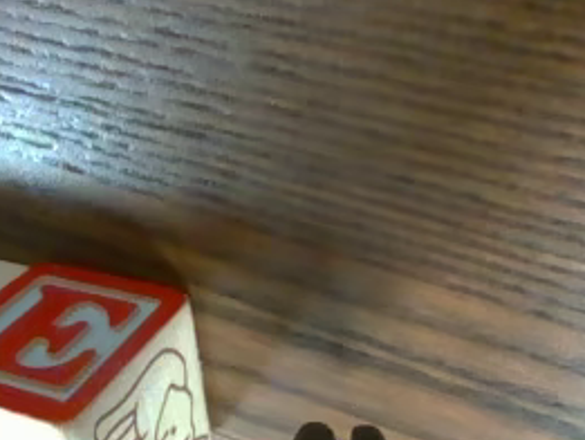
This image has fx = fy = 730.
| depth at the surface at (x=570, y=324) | 9 cm |
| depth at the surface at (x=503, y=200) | 9 cm |
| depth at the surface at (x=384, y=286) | 10 cm |
